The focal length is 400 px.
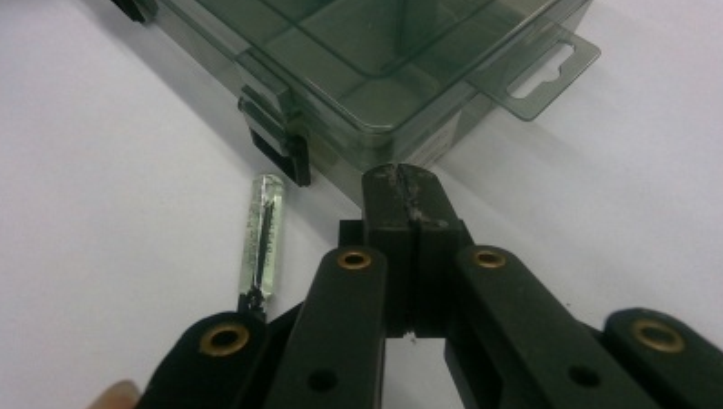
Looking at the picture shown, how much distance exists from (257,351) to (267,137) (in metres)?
0.08

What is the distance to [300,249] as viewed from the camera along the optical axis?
0.13 meters

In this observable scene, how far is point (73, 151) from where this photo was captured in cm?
14.8

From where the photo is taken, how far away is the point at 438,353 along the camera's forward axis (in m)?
0.11

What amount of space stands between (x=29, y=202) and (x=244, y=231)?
3.05 inches

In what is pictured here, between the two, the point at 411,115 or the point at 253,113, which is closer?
the point at 411,115

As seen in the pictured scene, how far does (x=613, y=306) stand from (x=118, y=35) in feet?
0.73

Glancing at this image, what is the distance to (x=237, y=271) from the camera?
123mm

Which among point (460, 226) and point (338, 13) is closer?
point (460, 226)

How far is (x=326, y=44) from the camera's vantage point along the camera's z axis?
4.25 inches

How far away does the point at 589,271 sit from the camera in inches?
4.90

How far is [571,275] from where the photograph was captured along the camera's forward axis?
0.12 metres

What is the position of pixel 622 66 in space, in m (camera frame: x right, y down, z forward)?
(0.114, -0.060, 0.170)

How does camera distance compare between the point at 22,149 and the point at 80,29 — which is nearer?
the point at 22,149

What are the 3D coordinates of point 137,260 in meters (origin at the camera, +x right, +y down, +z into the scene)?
(-0.071, 0.018, 0.125)

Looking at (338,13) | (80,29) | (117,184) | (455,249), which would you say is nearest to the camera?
(455,249)

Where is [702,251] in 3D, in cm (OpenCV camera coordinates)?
(11.2, 1.5, 12.6)

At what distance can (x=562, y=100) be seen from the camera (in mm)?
160

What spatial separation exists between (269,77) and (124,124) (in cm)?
8.1

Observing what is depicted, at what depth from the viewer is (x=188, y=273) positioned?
0.403 feet

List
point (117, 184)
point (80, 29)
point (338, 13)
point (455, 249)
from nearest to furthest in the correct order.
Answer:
point (455, 249) → point (338, 13) → point (117, 184) → point (80, 29)

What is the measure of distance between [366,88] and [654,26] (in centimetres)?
16.7

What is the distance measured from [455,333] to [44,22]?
0.22 meters
